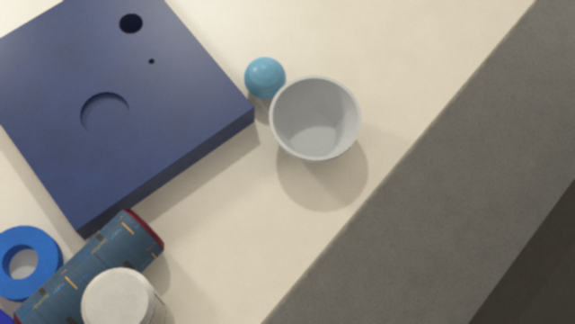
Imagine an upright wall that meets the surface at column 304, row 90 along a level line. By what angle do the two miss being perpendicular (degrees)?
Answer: 71°.
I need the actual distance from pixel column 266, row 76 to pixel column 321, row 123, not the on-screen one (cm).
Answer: 7.5 centimetres.
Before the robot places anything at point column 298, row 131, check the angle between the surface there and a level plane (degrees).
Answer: 0°.
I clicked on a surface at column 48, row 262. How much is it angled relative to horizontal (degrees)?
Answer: 0°.
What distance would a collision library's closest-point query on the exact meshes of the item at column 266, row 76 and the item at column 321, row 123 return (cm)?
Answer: 1.0 centimetres.
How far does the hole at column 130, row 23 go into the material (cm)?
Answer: 2.8 centimetres.
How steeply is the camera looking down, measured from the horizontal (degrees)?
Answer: 69°.
